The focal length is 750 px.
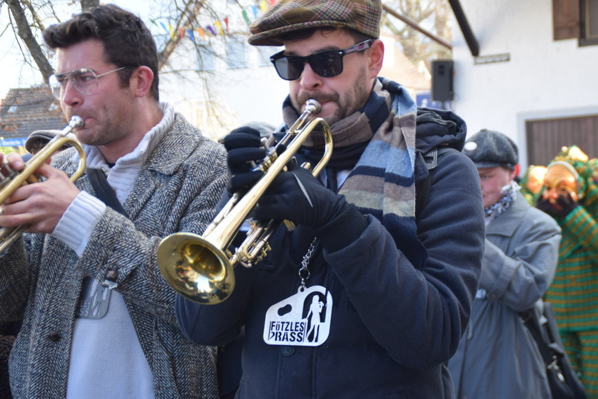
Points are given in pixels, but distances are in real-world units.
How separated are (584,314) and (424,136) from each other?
3.47 m

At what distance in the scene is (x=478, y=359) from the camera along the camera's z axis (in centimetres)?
394

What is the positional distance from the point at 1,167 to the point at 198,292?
2.73ft

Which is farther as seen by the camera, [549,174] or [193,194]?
[549,174]

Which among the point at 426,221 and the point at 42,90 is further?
the point at 42,90

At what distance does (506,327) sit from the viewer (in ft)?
13.2

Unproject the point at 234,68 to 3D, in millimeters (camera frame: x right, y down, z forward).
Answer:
(-618, -1266, 7215)

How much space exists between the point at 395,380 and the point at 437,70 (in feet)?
35.6

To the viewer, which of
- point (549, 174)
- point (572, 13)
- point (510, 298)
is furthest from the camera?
point (572, 13)

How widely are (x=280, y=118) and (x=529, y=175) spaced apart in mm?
12131

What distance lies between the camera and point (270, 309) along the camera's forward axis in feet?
6.76

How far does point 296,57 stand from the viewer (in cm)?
219

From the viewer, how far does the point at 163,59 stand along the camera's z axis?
466 cm

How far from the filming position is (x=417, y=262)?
2029mm

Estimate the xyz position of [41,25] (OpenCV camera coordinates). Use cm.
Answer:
(-105, -71, 305)

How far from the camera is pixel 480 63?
12348 mm

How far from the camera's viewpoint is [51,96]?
3.19 m

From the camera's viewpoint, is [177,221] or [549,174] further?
[549,174]

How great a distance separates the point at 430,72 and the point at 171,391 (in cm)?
1072

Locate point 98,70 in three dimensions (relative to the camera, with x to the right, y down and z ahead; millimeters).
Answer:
(-699, -450, 2601)

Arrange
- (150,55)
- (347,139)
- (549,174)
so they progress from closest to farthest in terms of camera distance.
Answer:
(347,139), (150,55), (549,174)

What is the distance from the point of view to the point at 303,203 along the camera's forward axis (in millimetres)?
1804

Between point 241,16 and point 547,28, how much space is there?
7.22m
